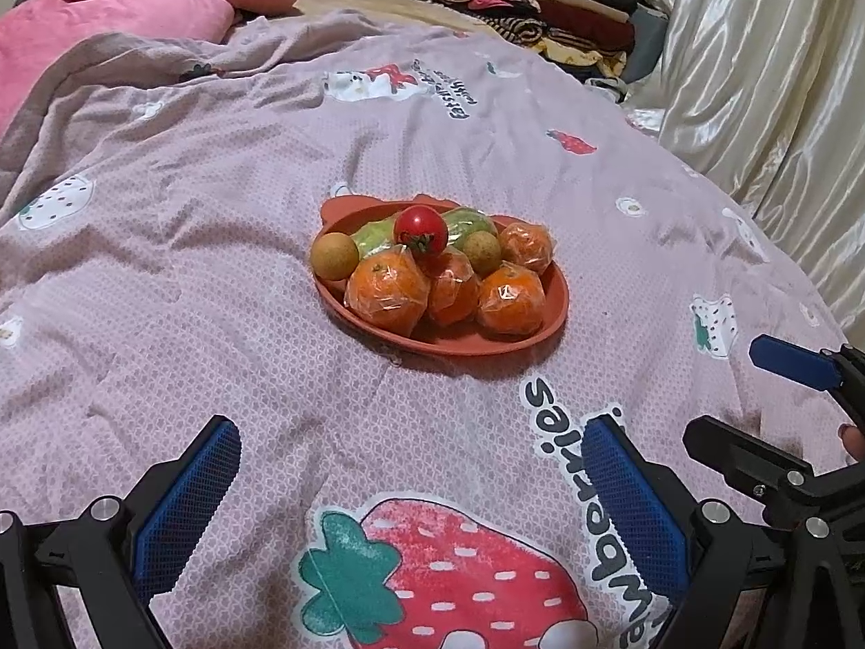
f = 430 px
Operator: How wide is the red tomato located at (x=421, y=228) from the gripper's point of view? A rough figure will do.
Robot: 1 in.
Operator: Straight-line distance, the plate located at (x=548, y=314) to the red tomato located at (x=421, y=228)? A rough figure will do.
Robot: 4 in.
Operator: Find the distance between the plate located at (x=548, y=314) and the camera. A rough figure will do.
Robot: 10 in.
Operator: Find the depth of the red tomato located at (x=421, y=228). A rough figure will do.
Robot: 8 in.
